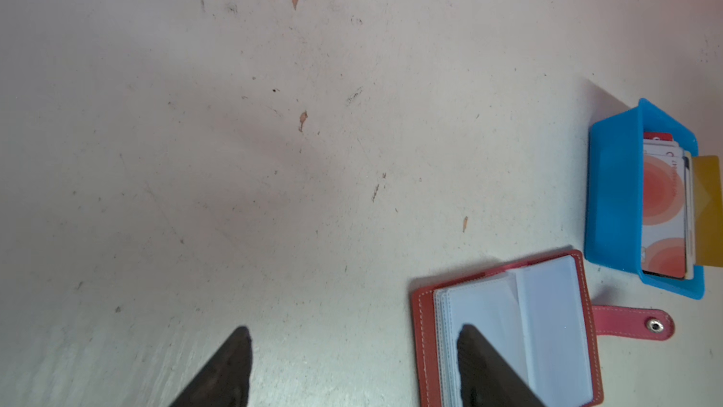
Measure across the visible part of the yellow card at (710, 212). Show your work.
Actual size: about 8.3 cm
Edge pixels: (709, 155), (712, 266)
Apparent size = sqrt((712 - 709)^2 + (266 - 155)^2) = 111 px
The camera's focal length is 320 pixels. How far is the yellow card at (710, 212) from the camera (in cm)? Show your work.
Distance from the camera = focal length * actual size / apparent size = 320 * 8.3 / 111 = 23.9 cm
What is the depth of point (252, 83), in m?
0.16
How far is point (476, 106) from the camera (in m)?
0.23
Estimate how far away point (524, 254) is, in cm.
23.0
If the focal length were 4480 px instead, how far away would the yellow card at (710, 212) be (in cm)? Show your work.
Distance from the camera = focal length * actual size / apparent size = 4480 * 8.3 / 111 = 335.0 cm
